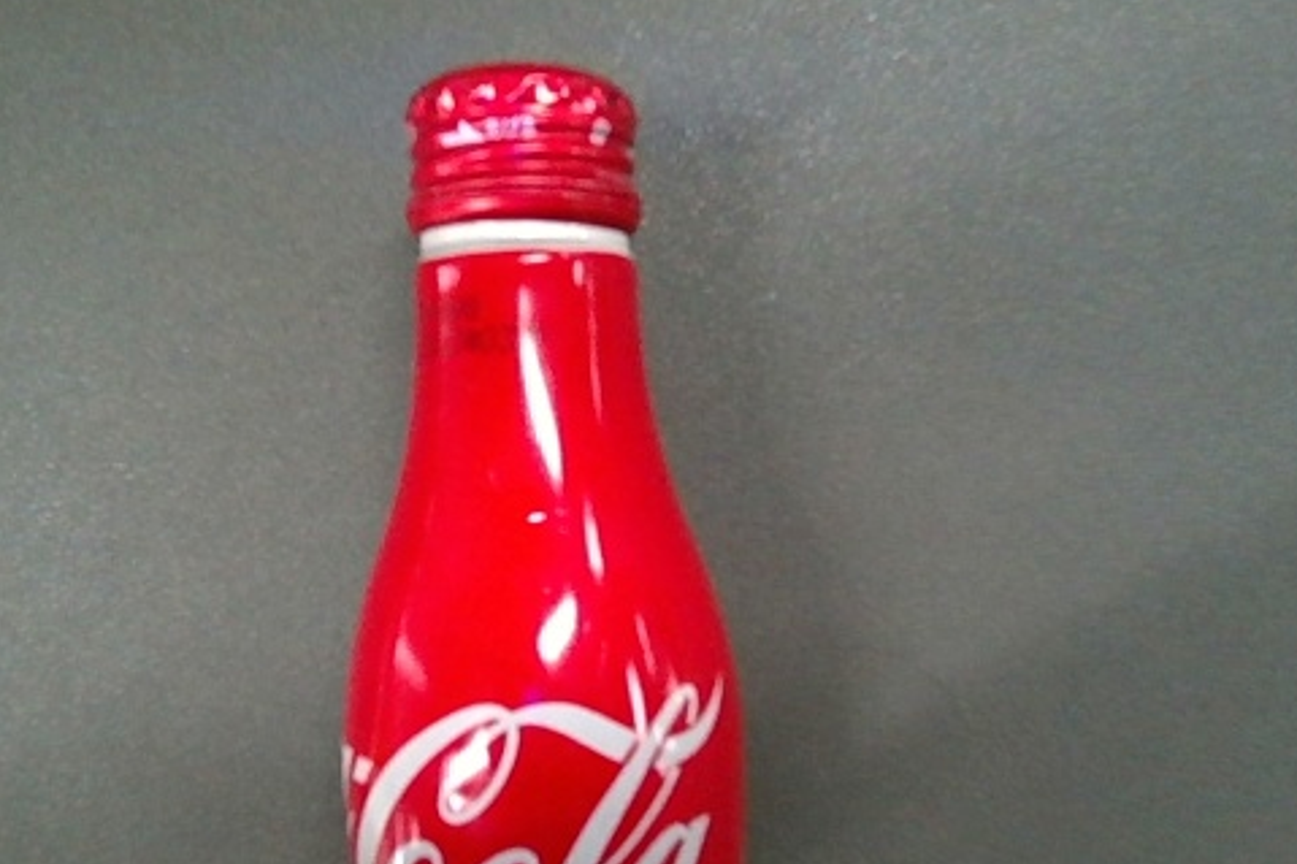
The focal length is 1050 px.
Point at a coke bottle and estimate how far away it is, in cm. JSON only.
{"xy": [548, 746], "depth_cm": 10.7}
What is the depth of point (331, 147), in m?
0.15
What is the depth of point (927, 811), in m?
0.17
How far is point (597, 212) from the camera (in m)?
0.12
